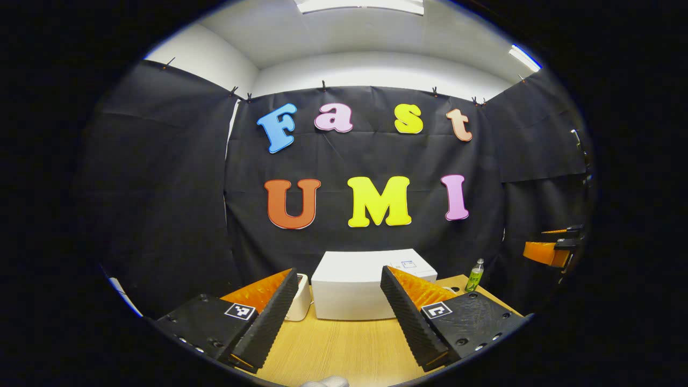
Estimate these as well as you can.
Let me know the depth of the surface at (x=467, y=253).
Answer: 0.79 m
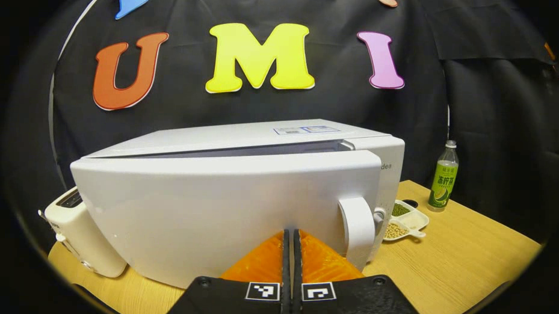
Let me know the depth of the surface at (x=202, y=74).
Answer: 0.49 m
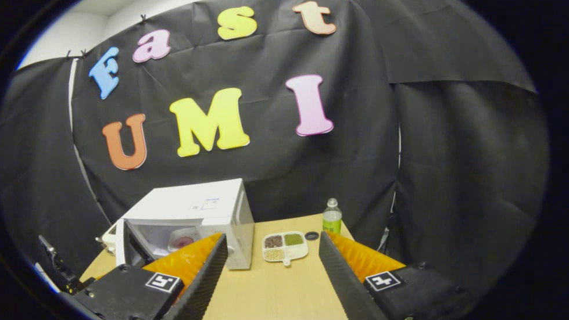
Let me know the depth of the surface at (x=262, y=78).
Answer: 0.74 m
